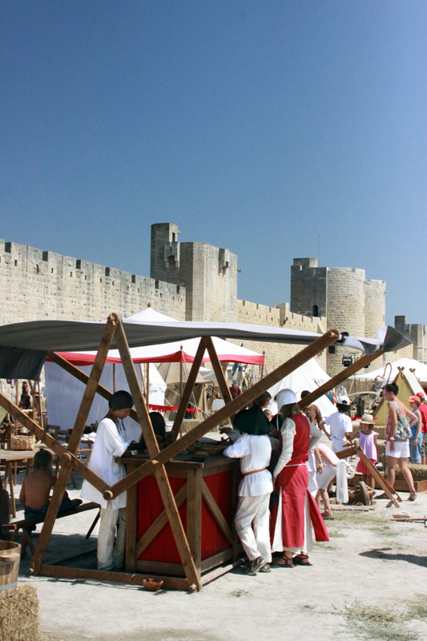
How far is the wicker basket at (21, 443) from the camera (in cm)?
825.0
